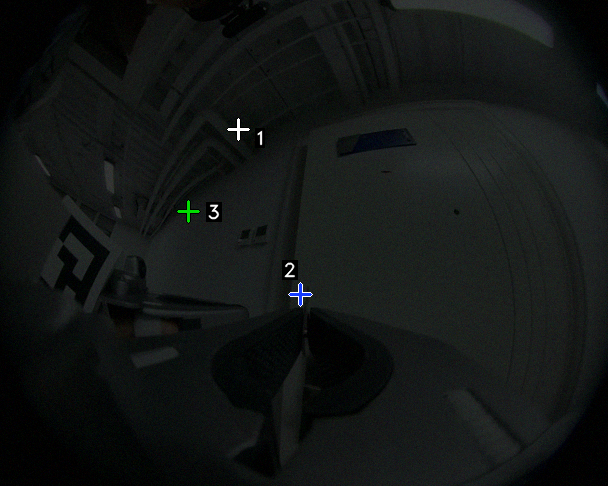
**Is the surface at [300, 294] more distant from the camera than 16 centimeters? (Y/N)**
Y.

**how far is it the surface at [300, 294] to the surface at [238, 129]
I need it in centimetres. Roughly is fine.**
146 centimeters.

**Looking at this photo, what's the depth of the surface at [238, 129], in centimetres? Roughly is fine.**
103 centimeters.

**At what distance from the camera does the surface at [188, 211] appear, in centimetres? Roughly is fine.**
136 centimeters.

